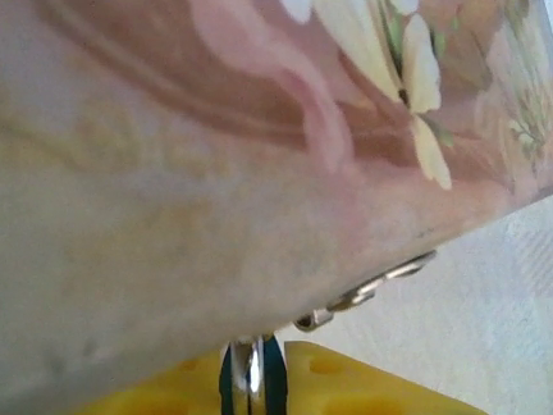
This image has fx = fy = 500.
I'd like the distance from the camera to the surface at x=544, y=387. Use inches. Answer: That's 15.1 inches.
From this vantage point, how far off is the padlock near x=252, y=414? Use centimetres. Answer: Maybe 7.6 centimetres.
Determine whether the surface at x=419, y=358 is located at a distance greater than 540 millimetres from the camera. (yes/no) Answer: no
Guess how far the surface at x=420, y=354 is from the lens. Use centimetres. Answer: About 23.6 centimetres.
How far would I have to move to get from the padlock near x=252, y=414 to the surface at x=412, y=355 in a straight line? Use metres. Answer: Just about 0.169 metres.
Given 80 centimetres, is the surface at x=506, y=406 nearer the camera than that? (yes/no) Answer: yes
